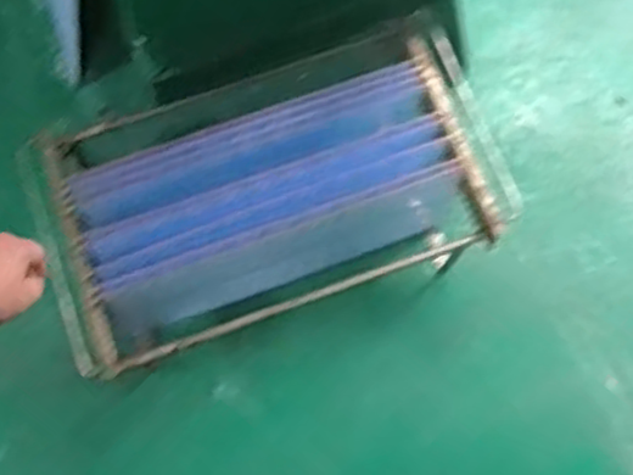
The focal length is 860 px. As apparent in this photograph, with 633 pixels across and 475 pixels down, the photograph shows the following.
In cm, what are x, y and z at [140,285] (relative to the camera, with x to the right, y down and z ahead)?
(-26.2, 7.1, 126.8)

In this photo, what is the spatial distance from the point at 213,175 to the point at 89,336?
0.298m

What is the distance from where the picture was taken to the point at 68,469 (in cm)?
141.5

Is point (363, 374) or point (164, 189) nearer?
point (164, 189)

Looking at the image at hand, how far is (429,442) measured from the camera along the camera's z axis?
4.671 feet

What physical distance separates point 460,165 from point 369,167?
13.8 centimetres

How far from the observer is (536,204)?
1565 mm

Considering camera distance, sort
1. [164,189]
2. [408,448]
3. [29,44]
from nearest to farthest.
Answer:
[164,189] → [408,448] → [29,44]

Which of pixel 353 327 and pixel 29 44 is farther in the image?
pixel 29 44

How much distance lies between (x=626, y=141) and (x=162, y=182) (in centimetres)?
87.4

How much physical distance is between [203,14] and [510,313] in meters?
0.717

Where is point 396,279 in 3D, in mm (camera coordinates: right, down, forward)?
(134, 70, 1466)

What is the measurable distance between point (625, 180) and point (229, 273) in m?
0.757

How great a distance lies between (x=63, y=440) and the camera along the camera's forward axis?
4.685 ft

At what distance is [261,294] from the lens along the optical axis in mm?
1413

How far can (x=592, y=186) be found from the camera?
62.27 inches

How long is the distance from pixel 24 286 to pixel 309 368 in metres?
0.780

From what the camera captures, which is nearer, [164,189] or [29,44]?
[164,189]

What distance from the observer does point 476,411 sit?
143.4cm

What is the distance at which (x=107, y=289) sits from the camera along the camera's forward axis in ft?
4.113

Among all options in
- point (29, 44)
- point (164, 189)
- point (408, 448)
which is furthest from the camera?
point (29, 44)

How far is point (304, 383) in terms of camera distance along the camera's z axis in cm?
141.9

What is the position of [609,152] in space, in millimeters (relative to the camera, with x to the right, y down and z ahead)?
(537, -157, 1609)
